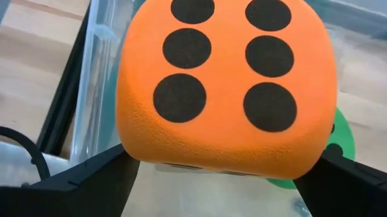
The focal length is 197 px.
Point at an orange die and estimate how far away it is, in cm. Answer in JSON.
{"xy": [226, 84], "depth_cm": 6.4}
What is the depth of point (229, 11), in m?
0.070
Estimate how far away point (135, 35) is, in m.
0.069
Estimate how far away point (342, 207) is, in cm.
6.8
